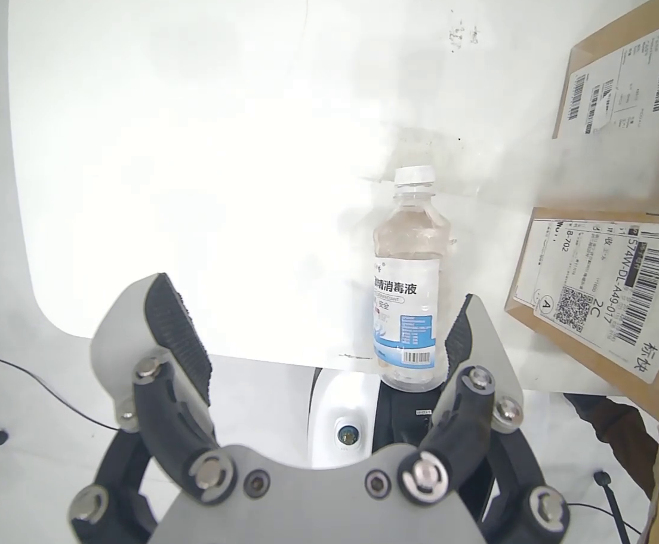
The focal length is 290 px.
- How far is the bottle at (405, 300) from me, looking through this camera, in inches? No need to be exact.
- around 9 in
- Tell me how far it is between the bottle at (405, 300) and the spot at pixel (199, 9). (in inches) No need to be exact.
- around 11 in
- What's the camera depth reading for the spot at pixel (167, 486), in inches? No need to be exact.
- around 45 in
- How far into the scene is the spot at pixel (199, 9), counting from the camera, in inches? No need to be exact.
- around 9 in
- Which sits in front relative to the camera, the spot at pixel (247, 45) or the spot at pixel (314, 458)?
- the spot at pixel (247, 45)
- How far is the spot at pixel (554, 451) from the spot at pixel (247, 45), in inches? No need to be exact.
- around 61 in
